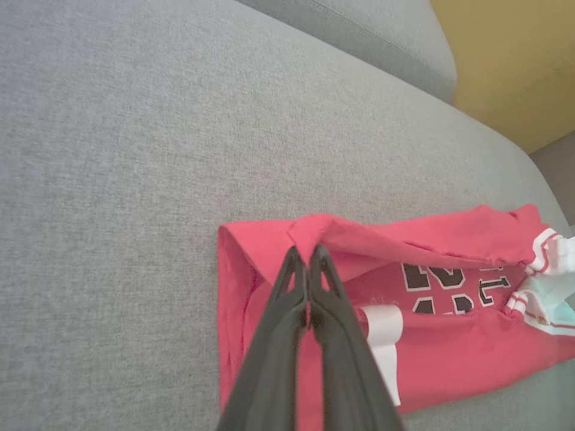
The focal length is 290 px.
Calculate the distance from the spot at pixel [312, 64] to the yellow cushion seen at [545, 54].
I get 0.598 m.
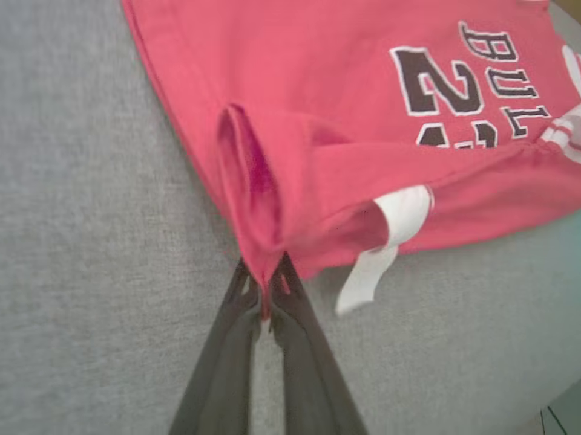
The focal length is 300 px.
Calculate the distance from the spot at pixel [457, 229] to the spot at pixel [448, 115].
I get 0.073 m.
